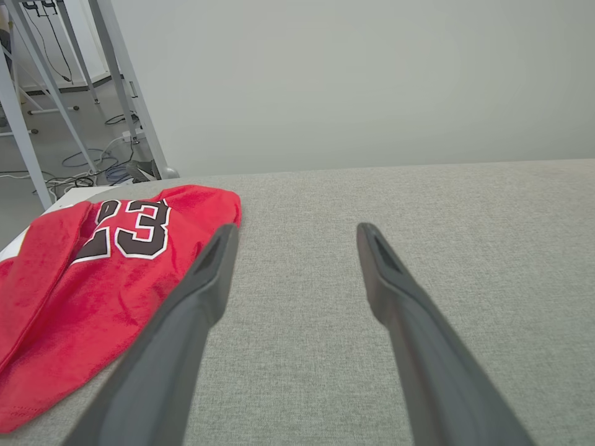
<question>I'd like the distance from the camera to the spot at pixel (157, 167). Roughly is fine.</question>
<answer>0.82 m</answer>
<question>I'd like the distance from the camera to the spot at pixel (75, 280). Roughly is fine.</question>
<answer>0.24 m</answer>
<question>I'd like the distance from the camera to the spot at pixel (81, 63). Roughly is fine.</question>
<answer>2.03 m</answer>
